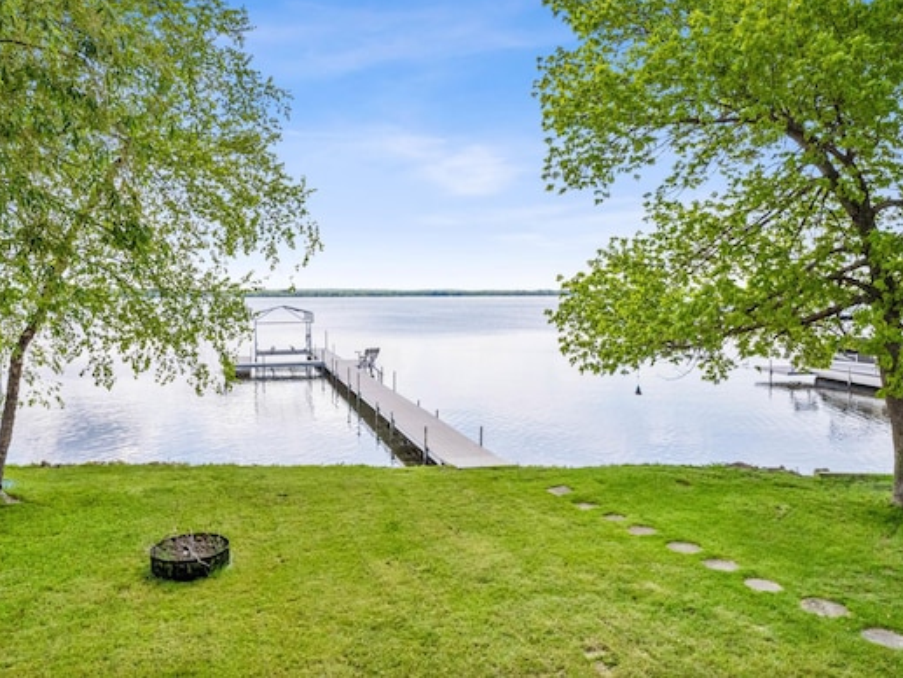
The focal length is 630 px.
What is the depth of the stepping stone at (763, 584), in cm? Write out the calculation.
Opposite edges: (745, 583), (782, 587)
Real span ≈ 36.8 cm
Span in pixels = sqrt((782 - 745)^2 + (587 - 583)^2) = 37 px
Depth = focal length * real span / span in pixels = 630 * 36.8 / 37 = 626.6 cm
